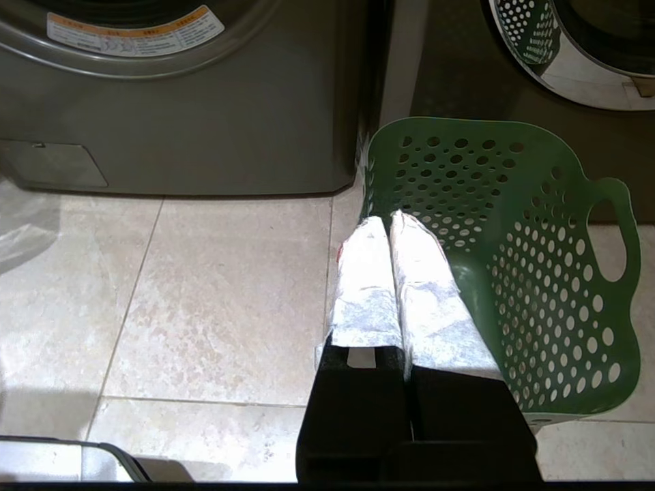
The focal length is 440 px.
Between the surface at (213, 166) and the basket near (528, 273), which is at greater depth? That would be the surface at (213, 166).
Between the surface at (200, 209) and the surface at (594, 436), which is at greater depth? That would be the surface at (200, 209).
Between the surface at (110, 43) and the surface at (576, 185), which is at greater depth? That would be the surface at (110, 43).
